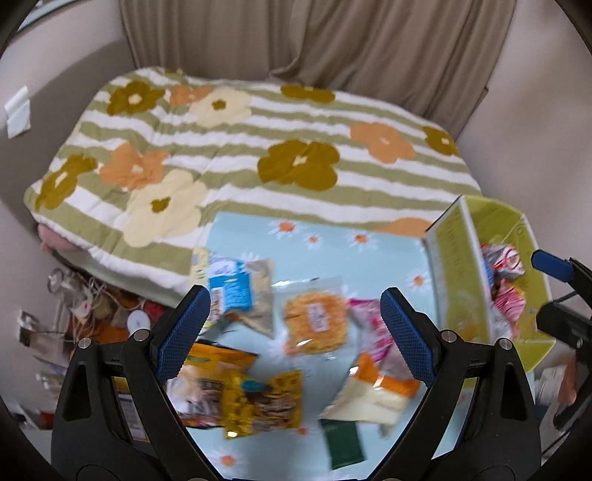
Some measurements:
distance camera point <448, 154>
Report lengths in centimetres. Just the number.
89.9
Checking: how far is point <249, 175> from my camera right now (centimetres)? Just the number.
65.1
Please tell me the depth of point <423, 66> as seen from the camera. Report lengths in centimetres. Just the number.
90.9
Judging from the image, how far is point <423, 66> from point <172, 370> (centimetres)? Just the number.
151.1
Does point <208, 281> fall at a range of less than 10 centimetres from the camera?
nope
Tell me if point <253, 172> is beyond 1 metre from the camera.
nope
